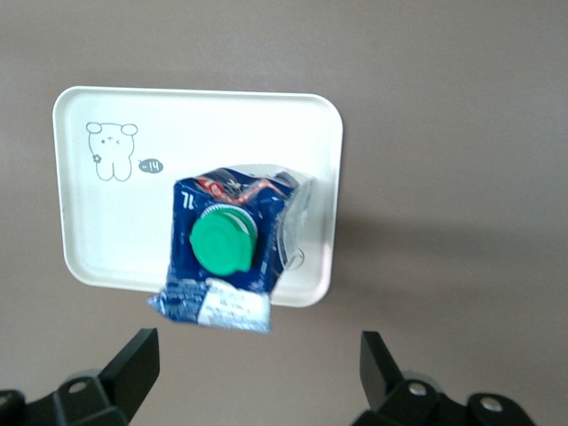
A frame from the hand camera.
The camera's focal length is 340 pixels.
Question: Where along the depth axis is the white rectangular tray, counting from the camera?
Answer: 0.370 metres.

